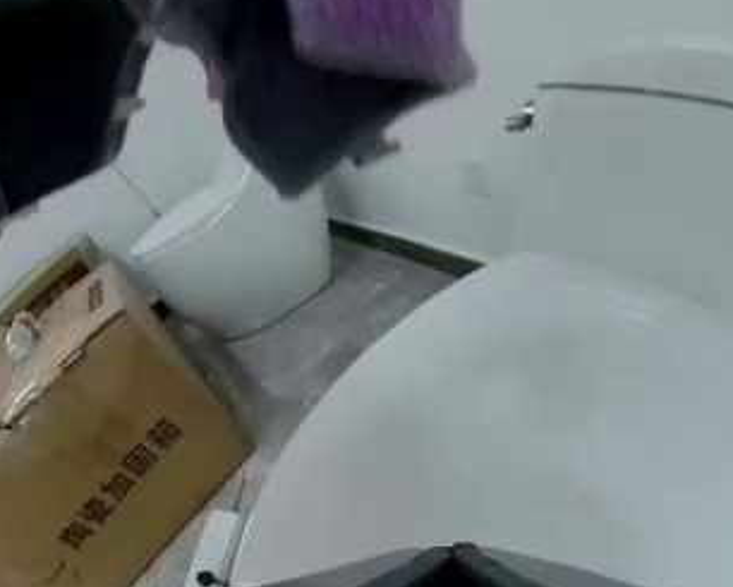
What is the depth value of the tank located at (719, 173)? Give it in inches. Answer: 8.9
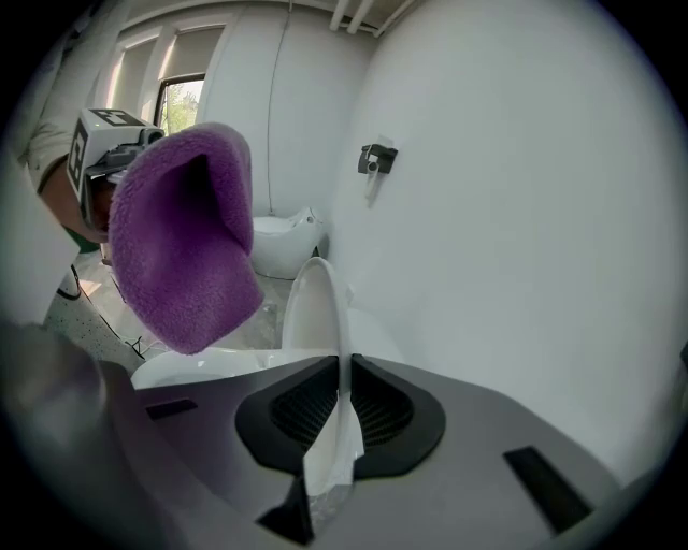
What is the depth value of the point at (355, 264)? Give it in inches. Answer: 35.2
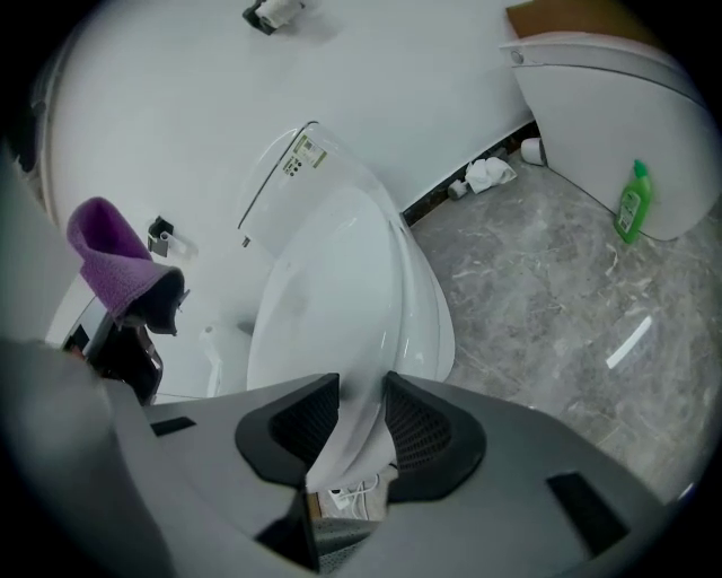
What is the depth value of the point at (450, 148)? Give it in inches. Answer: 21.9
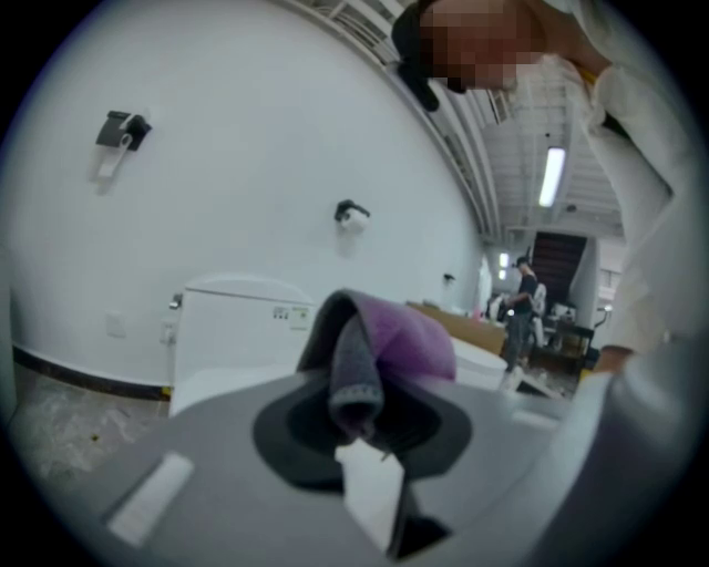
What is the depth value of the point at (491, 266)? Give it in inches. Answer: 154.9
